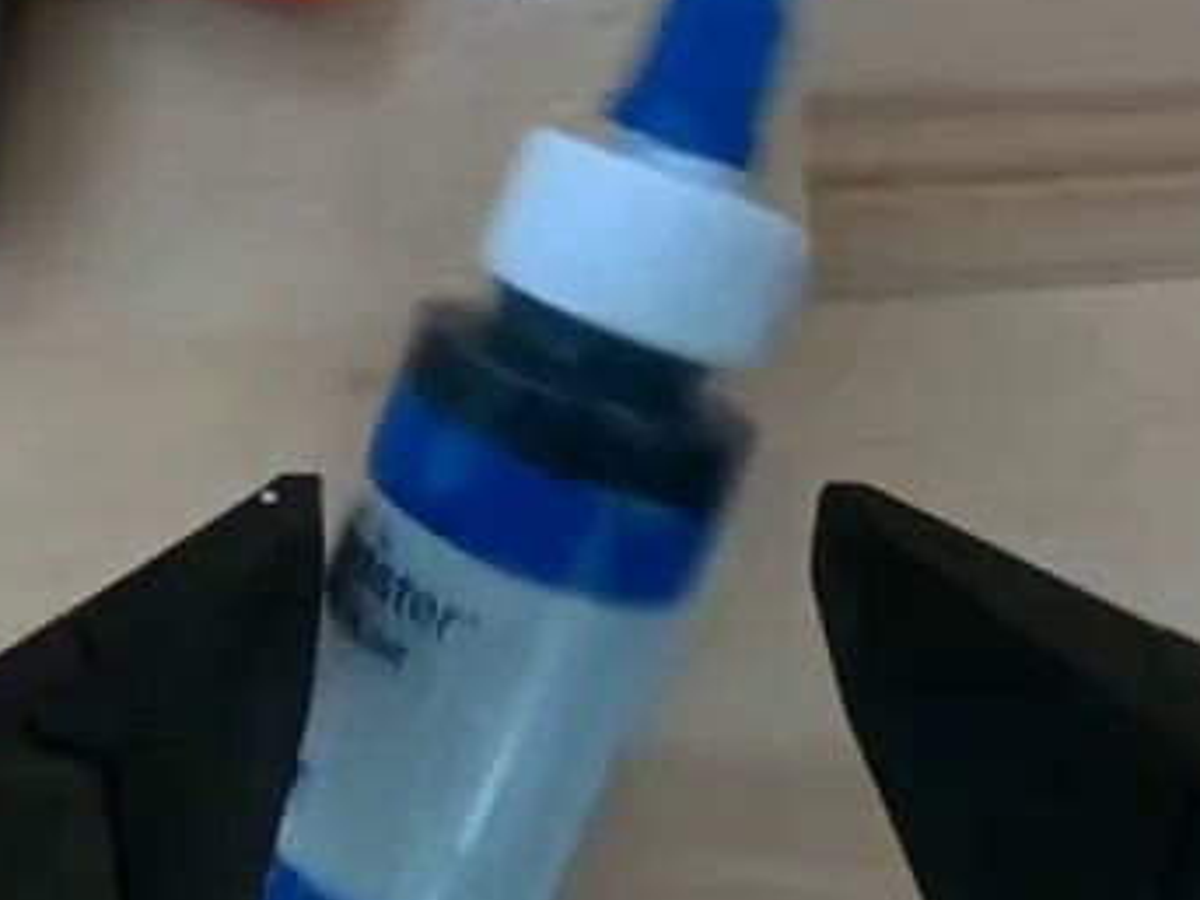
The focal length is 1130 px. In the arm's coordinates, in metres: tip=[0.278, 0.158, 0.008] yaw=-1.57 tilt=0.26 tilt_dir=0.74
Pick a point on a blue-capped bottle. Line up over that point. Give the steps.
Blue-capped bottle: at (575, 397)
Where the gripper would land: (579, 522)
Error right in the image ≈ 0.000 m
Error up in the image ≈ 0.014 m
Image right, in the arm's axes = (cos(yaw), sin(yaw)) = (cos(-1.57), sin(-1.57)) = (0.001, -1.000)
Image up, in the arm's axes = (-sin(yaw), cos(yaw)) = (1.000, 0.001)
Move = error right · image right + error up · image up = 0.000 · (0.001, -1.000) + 0.014 · (1.000, 0.001) = (0.014, 0.000) m
Goal = tip + move = (0.278, 0.158) + (0.014, 0.000) = (0.292, 0.158) m
Distance to move = √(0.014² + 0.000²) = 0.014 m
Lined up to begin with (within 0.02 m)? 0.014 < 0.02, so yes
